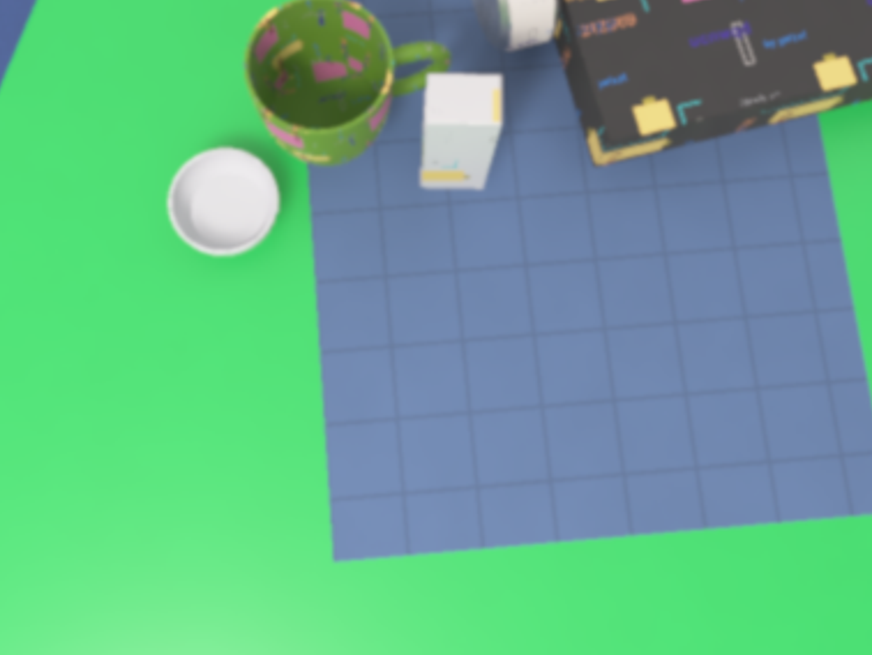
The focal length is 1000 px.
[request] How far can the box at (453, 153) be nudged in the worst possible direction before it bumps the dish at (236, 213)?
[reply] 8 cm.
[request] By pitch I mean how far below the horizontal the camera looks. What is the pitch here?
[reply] 81°.
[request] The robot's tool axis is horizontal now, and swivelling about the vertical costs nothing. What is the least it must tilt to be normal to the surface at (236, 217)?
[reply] 90°.
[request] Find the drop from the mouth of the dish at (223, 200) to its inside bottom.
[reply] 2 cm.
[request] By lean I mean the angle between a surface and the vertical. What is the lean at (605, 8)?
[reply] 90°.
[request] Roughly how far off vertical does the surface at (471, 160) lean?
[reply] 0°.
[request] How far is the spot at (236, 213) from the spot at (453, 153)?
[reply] 14 cm.
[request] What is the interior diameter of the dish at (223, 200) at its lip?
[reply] 6 cm.
